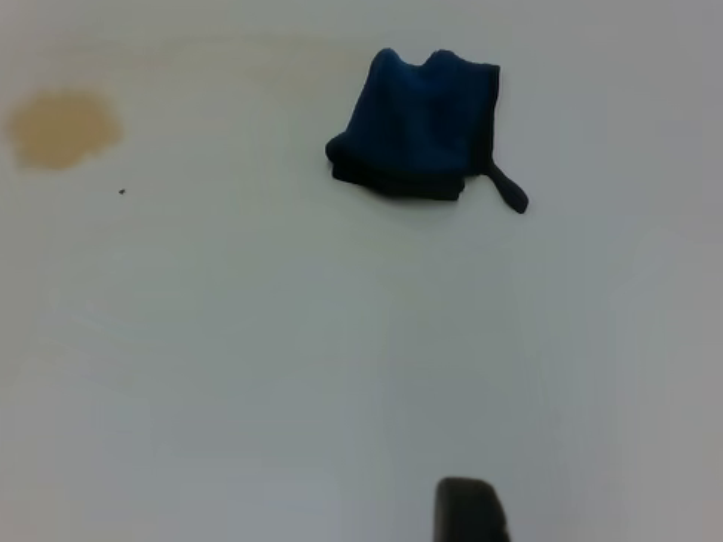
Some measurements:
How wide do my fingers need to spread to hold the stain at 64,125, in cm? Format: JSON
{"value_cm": 7.1}
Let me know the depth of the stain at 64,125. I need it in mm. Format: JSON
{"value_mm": 627}
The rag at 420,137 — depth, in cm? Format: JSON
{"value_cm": 60.3}
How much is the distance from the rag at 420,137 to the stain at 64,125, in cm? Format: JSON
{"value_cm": 24.5}
